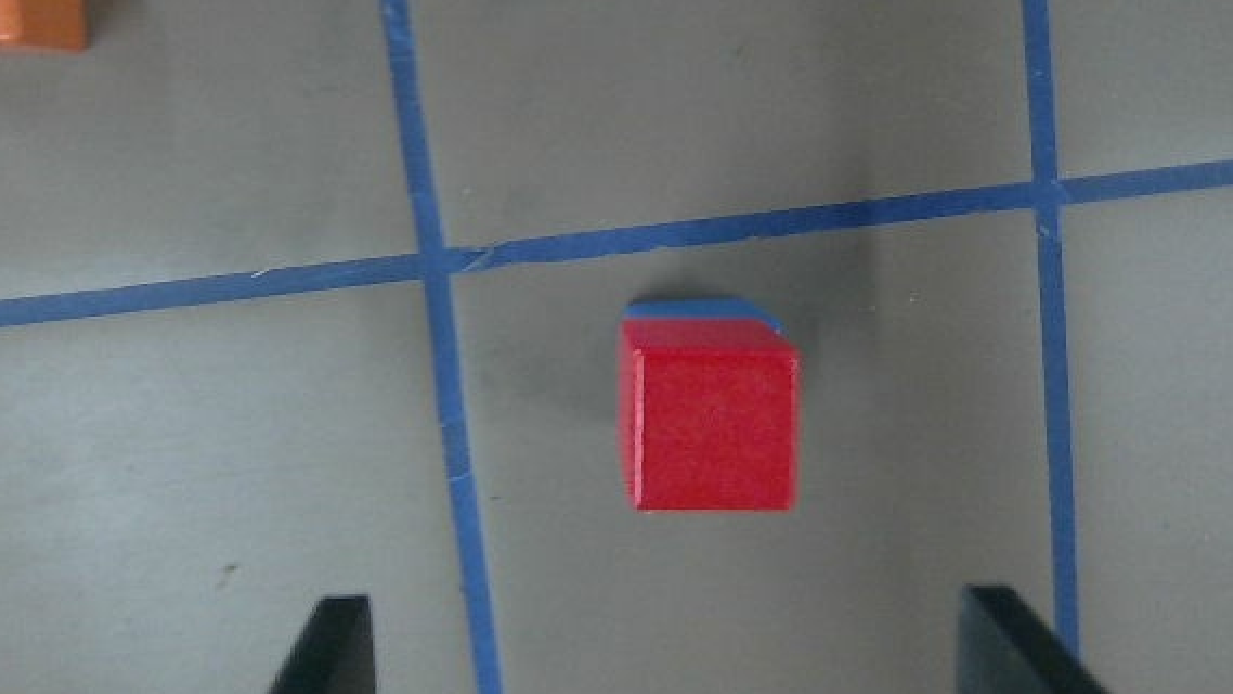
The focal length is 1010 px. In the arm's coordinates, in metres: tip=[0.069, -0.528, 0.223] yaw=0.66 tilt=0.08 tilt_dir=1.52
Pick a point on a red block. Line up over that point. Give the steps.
Red block: pixel (707, 384)
Where the gripper would land: (589, 372)
Offset right in the picture: about 0.031 m
Offset up in the picture: about 0.012 m
Picture right, in the arm's axes = (cos(yaw), sin(yaw)) = (cos(0.66), sin(0.66)) = (0.790, 0.613)
Picture up, in the arm's axes = (-sin(yaw), cos(yaw)) = (-0.613, 0.790)
Move = offset right * picture right + offset up * picture up = 0.031 * (0.790, 0.613) + 0.012 * (-0.613, 0.790) = (0.017, 0.028) m
New position = tip + move = (0.069, -0.528) + (0.017, 0.028) = (0.086, -0.500) m
Distance to move = sqrt(0.017^2 + 0.028^2) = 0.033 m
Lined up before moving (within 0.02 m)? 0.033 >= 0.02, so no
